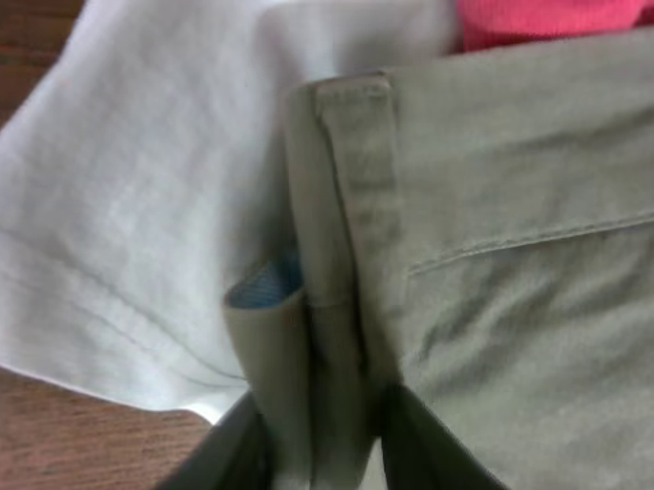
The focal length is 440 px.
With the gripper as reference, the white garment @ (57, 256) sits to the left.
To line the gripper up with the cloth @ (530, 211), it needs to move 4 cm right.
Per the wrist feed, pointing the jaws at the white garment @ (57, 256) needs a move up.
Along the gripper's pointing direction, the cloth @ (530, 211) lies ahead of the fingertips by 2 cm.
The z-distance from the camera to the white garment @ (57, 256) is 8 cm.
